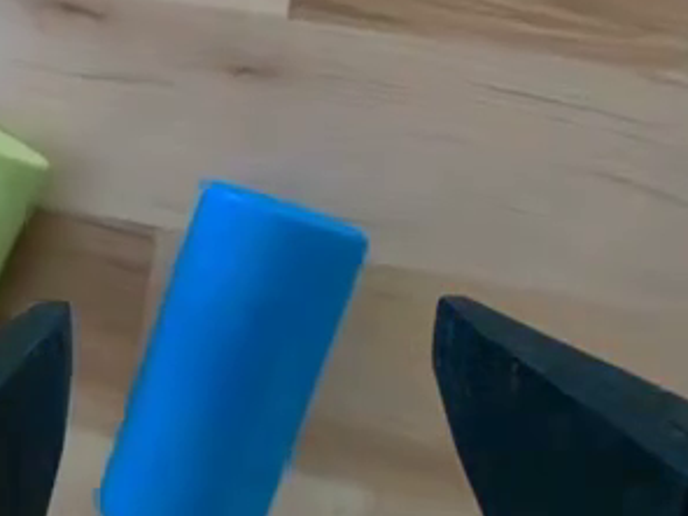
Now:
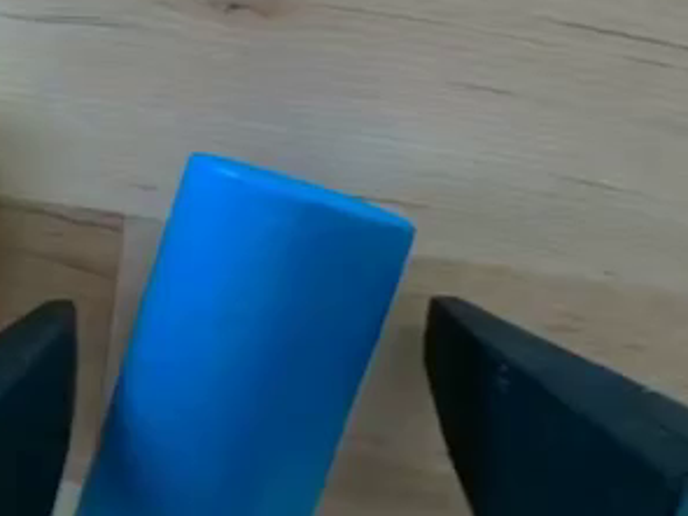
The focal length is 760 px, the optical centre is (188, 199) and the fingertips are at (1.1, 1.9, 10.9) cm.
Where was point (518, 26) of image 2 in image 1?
[457, 90]
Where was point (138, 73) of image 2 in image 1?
[170, 119]
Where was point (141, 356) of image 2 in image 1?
[163, 336]
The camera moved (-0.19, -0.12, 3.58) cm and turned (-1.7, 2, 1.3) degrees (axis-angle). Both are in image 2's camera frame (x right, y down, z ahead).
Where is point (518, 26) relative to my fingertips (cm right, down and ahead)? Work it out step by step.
Match in image 1: (457, 90)
Lens distortion: small
With the camera's turn undone = (457, 90) rotated by (1.7, -2, -1.3) degrees = (426, 63)
Shift in x = 426 - 518 = -92 px
Pixels from centre = 426 - 188 = 238 px
Depth = (focal length · move right - pixels from centre · move ahead) / shift = (760 · (-0.19) - 238 · 3.58) / (-92) = (-144.4 - 852.04) / (-92) = -996.44 / (-92) = 10.8 cm
Right of the camera = (x - centre x) · depth / focal length = (518 - 188) · 10.8 / 760 = 4.7 cm
Down from the camera = (y - centre y) · depth / focal length = (26 - 199) · 10.8 / 760 = -2.5 cm
Offset = (right, down, depth) - fingertips = (4.7, -2.5, 10.8) - (1.1, 1.9, 10.9) = (3.6, -4.4, -0.1) cm
If I closed now, would that point be between the fingertips? no
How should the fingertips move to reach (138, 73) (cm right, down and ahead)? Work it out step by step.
Match in image 1: (170, 119)
Lens distortion: small
With the camera's turn undone = (170, 119) rotated by (1.7, -2, -1.3) degrees = (141, 97)
Shift in y = 97 - 73 = 24 px
Pixels from centre = 97 - 199 = -102 px
Depth = (focal length · move down - pixels from centre · move ahead) / shift = (760 · (-0.12) - (-102) · 3.58) / 24 = (-91.2 - (-365.16)) / 24 = 273.96 / 24 = 11.4 cm
Right of the camera = (x - centre x) · depth / focal length = (138 - 188) · 11.4 / 760 = -0.8 cm
Down from the camera = (y - centre y) · depth / focal length = (73 - 199) · 11.4 / 760 = -1.9 cm
Offset = (right, down, depth) - fingertips = (-0.8, -1.9, 11.4) - (1.1, 1.9, 10.9) = (-1.9, -3.8, 0.5) cm
If I closed now, would that point be between the fingertips? no
